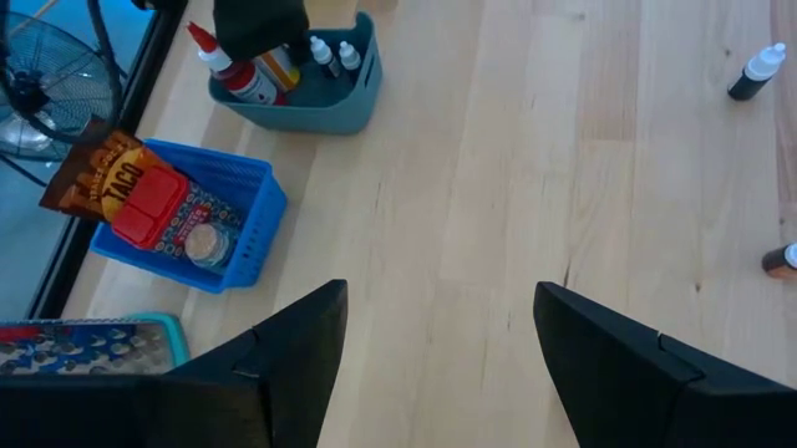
### Estimate the small jar at 212,240's real width, not how big it looks in the image. Answer in mm.
38 mm.

### What's the distance to the small jar at 212,240 from the camera position? Answer in mm.
320 mm.

### please estimate depth for the brown taco packet at 101,172
Answer in mm.
319 mm.

